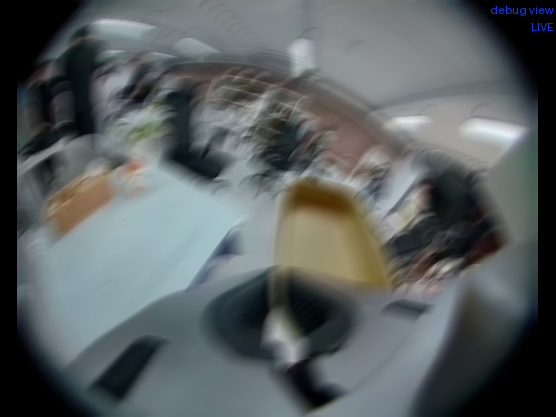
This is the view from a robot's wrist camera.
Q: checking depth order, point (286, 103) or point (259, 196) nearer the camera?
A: Point (259, 196).
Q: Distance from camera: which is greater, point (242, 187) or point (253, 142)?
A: Point (253, 142).
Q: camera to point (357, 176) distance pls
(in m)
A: 3.61 meters.
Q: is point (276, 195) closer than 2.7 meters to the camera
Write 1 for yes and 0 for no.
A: 1
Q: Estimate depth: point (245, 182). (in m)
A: 1.96 meters.
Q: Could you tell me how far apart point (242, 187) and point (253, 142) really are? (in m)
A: 2.57 meters.
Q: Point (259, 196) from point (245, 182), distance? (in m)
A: 0.37 meters.
